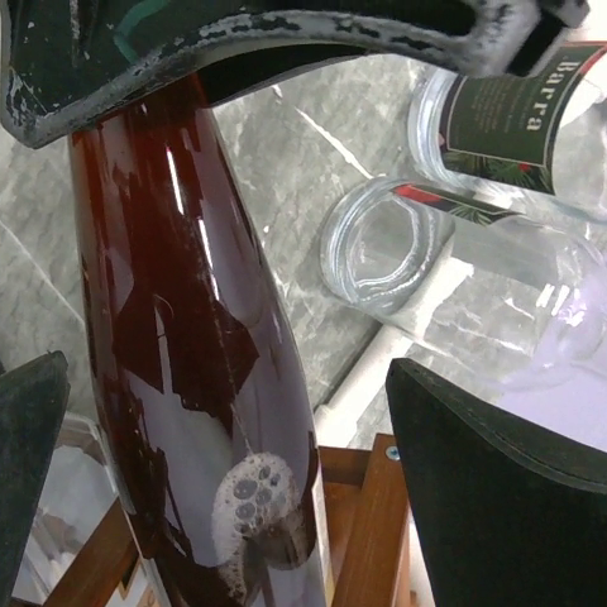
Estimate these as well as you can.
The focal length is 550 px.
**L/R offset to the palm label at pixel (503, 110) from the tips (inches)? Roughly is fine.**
Just about 6 in to the right.

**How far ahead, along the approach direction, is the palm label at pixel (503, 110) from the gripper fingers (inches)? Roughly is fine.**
Approximately 7 in.

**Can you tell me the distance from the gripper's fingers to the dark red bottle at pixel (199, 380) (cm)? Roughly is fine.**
1 cm away.

